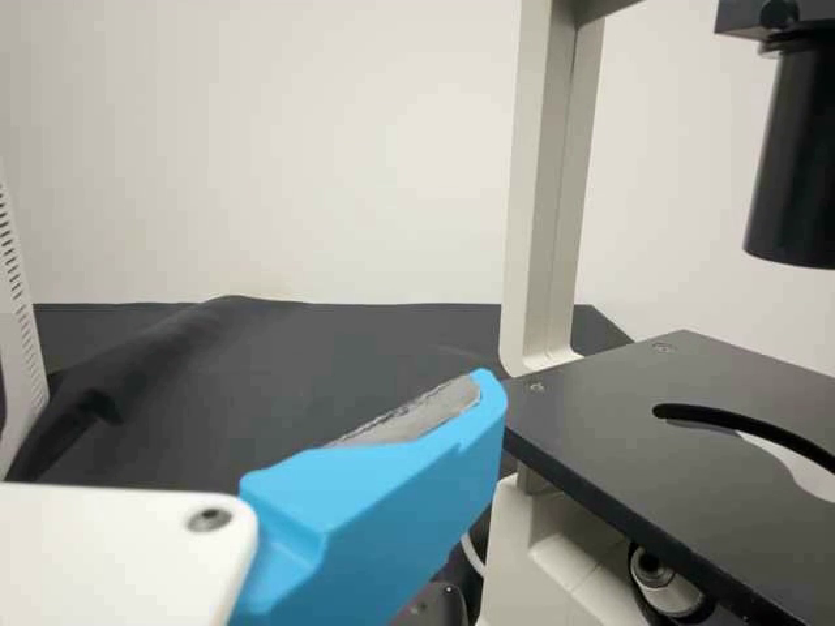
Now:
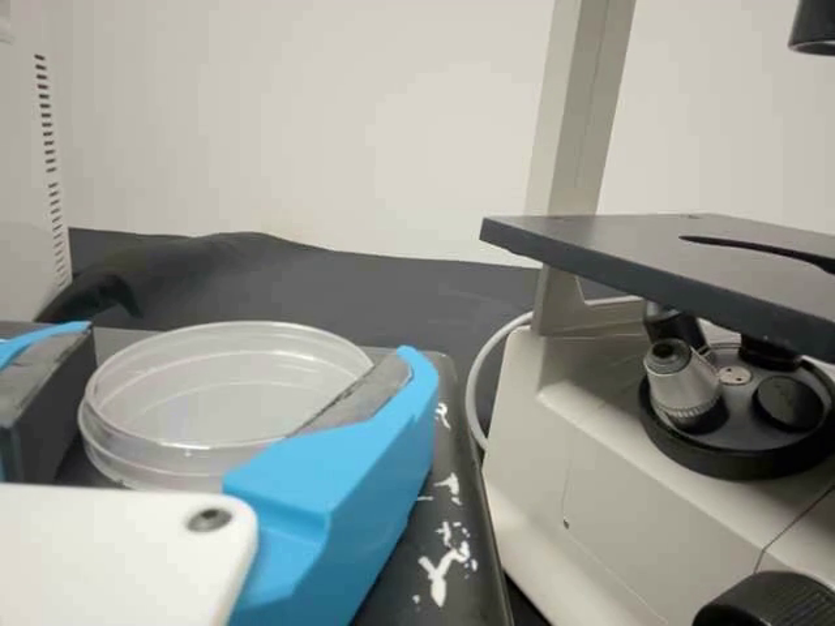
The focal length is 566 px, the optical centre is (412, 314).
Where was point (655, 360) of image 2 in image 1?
[642, 573]
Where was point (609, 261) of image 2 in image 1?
[588, 491]
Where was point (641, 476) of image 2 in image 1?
out of view
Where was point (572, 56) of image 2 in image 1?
[533, 260]
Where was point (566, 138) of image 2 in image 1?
[537, 324]
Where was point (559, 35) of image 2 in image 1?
[519, 242]
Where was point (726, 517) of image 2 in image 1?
out of view
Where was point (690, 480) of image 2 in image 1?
out of view
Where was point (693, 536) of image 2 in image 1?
out of view
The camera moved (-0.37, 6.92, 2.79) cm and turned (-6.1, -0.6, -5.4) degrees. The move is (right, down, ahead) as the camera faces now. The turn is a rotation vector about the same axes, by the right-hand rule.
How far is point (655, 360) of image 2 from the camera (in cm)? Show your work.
In image 1: (642, 573)
Lens distortion: small
Without the rotation = (642, 573) rotated by (6.1, 0.6, 5.4) degrees = (617, 524)
Parallax in y = 524 − 360 = 164 px
Pixels from centre = 524 − 314 = 210 px
Depth = (focal length × move down − pixels from centre × move ahead) ÷ parallax = (566 × 6.92 − 210 × 2.79) ÷ 164 = (3916.72 − 585.9) ÷ 164 = 3330.82 ÷ 164 = 20.3 cm
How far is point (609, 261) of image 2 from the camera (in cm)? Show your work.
In image 1: (588, 491)
Lens distortion: small
Without the rotation = (588, 491) rotated by (6.1, 0.6, 5.4) degrees = (575, 443)
Parallax in y = 443 − 261 = 182 px
Pixels from centre = 443 − 314 = 129 px
Depth = (focal length × move down − pixels from centre × move ahead) ÷ parallax = (566 × 6.92 − 129 × 2.79) ÷ 182 = (3916.72 − 359.91) ÷ 182 = 3556.81 ÷ 182 = 19.5 cm
